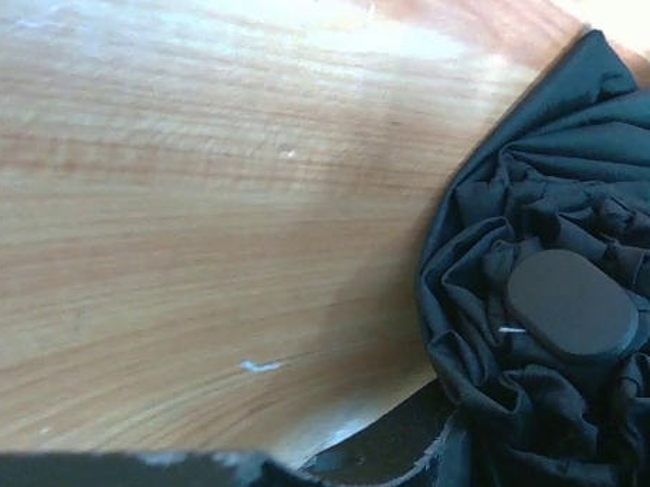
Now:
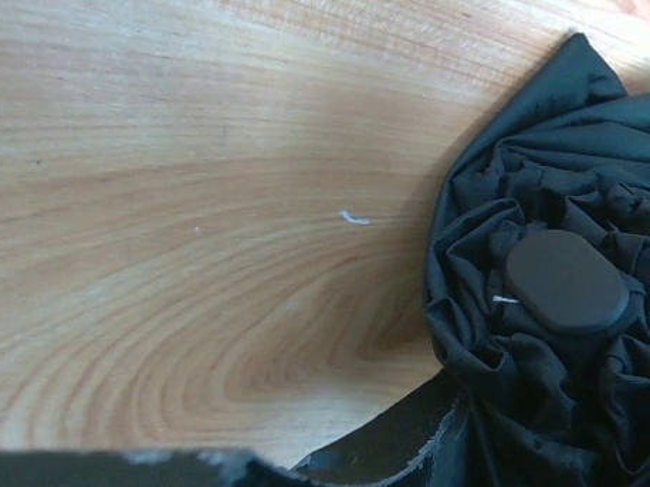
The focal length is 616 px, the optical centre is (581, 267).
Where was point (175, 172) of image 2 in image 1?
[8, 375]
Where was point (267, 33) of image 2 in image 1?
[134, 192]
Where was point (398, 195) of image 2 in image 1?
[313, 329]
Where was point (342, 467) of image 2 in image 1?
on the gripper
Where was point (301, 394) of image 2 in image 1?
out of view
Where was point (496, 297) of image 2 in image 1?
moved
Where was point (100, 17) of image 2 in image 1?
out of view
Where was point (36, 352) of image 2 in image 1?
out of view
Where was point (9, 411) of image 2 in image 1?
out of view
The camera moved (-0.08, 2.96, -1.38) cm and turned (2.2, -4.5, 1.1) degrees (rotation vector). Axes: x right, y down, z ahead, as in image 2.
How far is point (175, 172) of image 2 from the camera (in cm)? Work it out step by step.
In image 1: (8, 375)
Lens distortion: too large to triangulate
Depth: about 8.6 cm
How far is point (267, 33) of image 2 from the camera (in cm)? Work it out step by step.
In image 1: (134, 192)
Lens distortion: too large to triangulate
Depth: about 9.0 cm
